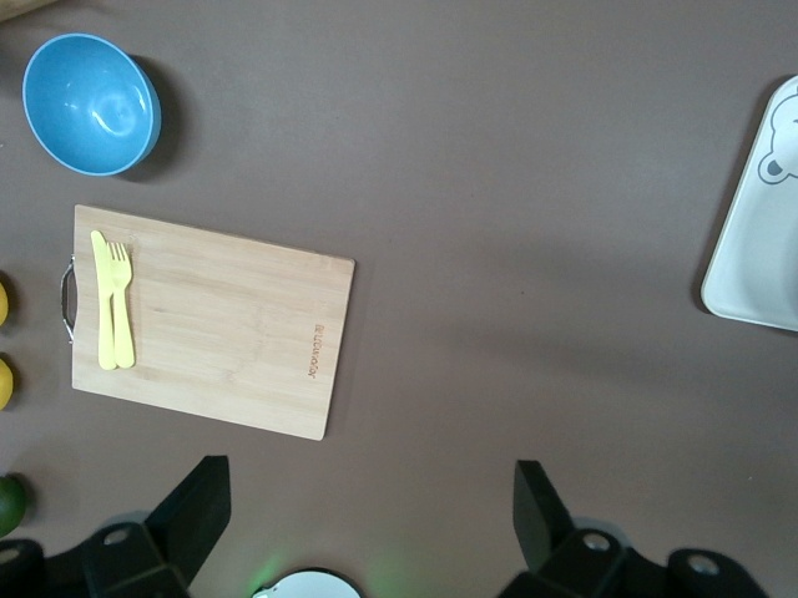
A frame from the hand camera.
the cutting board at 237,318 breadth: 32.3 cm
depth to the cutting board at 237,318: 57.9 cm
